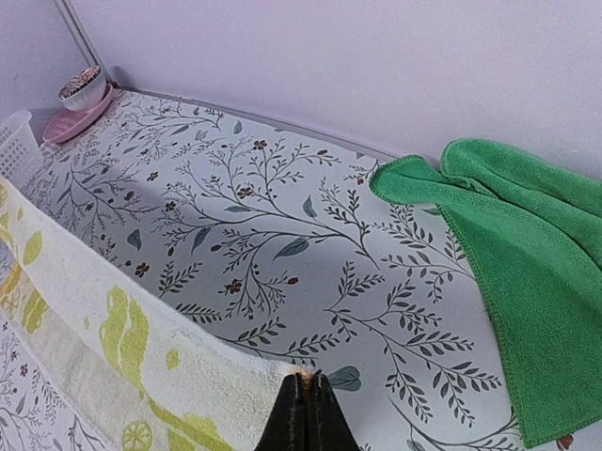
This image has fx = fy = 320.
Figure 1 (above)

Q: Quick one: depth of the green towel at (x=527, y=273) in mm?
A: Looks like 209 millimeters.
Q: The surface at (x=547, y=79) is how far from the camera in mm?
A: Estimated at 173 millimeters.
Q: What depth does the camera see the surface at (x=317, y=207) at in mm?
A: 297 millimeters.
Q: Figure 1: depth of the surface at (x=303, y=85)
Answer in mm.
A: Looks like 343 millimeters.
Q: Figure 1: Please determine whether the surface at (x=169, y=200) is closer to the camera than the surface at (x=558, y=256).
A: No
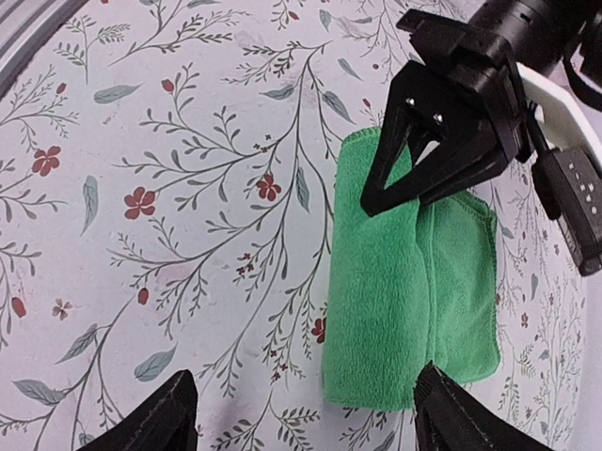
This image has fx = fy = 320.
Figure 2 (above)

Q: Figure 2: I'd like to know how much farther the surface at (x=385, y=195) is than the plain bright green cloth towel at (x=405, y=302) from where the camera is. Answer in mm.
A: Depth difference is 22 millimeters.
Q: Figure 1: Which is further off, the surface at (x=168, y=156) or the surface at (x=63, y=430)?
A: Probably the surface at (x=168, y=156).
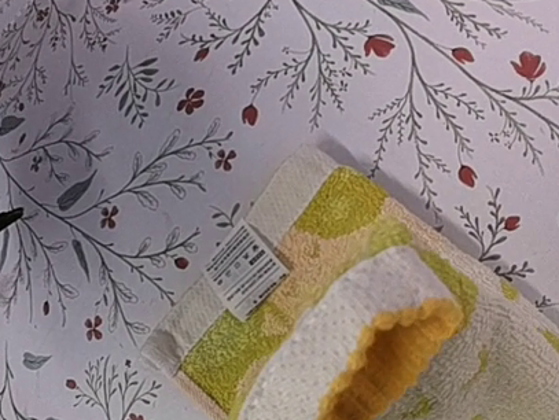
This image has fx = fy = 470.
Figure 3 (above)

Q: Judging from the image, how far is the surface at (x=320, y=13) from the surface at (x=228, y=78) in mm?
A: 62 millimeters or so.
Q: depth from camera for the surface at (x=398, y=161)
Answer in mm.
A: The camera is 202 millimeters from the surface at (x=398, y=161).
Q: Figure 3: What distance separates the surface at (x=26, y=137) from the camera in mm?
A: Maybe 302 millimeters.
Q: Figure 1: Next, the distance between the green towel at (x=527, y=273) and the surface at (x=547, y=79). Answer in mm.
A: 151 millimeters
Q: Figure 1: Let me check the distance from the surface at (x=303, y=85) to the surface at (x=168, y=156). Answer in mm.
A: Straight line: 203 millimeters.
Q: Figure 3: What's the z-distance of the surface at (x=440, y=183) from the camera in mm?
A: I'd say 193 millimeters.
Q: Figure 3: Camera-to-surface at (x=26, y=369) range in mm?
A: It's 244 millimeters away.
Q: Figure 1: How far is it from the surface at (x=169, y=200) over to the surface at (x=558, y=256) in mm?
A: Just about 387 millimeters.
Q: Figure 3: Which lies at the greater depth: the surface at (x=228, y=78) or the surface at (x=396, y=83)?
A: The surface at (x=228, y=78) is farther.
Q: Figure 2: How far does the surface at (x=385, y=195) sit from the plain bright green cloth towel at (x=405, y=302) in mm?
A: Just about 56 millimeters.
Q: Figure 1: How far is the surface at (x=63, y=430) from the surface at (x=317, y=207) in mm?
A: About 330 millimeters, straight-line.
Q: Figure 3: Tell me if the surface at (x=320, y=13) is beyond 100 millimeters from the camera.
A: Yes
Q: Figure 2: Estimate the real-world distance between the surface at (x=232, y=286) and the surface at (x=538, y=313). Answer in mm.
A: Approximately 327 millimeters.
